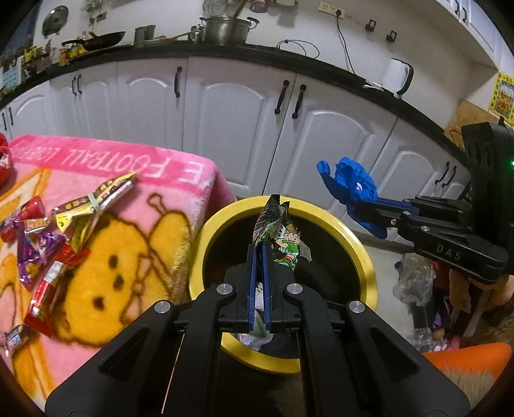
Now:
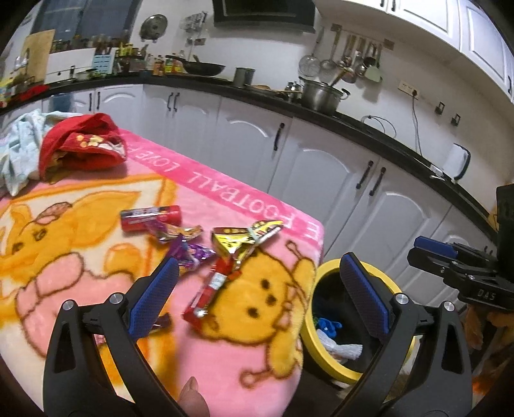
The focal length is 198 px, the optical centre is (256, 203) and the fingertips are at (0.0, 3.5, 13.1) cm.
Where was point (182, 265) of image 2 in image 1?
[32, 262]
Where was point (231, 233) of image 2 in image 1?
[73, 207]
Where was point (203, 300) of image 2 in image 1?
[36, 299]
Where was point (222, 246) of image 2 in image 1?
[58, 226]
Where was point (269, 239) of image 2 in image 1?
[124, 200]
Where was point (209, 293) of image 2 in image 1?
[41, 290]
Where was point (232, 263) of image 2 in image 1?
[70, 245]
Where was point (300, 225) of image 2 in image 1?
[175, 169]
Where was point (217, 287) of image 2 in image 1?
[51, 279]
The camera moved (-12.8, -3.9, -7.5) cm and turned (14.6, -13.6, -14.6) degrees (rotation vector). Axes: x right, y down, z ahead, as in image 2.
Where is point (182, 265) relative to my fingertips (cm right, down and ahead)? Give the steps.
In image 1: (32, 262)
Lens distortion: too large to triangulate
Depth by eye ~ 20.4 cm
Right of the camera ~ -8.4 cm
Down from the camera ~ 6.9 cm
Offset = (right, down, depth) - fingertips = (-8.4, 6.9, 20.4) - (0.0, 3.5, 13.1) = (-8.4, 3.4, 7.3) cm
Would closing now pinch that exact spot? no
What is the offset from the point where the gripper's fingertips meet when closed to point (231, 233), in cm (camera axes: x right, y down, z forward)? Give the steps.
In image 1: (73, 207)
Lens distortion: too large to triangulate
Depth by eye ~ 26.2 cm
Right of the camera = (x - centre x) * depth / focal length = (231 - 256) * 26.2 / 198 = -3.3 cm
Down from the camera = (y - centre y) * depth / focal length = (233 - 203) * 26.2 / 198 = 4.0 cm
Offset = (right, down, depth) - fingertips = (-3.3, 4.0, 26.2) - (0.0, 3.5, 13.1) = (-3.3, 0.5, 13.1) cm
Would closing now pinch that exact spot? no
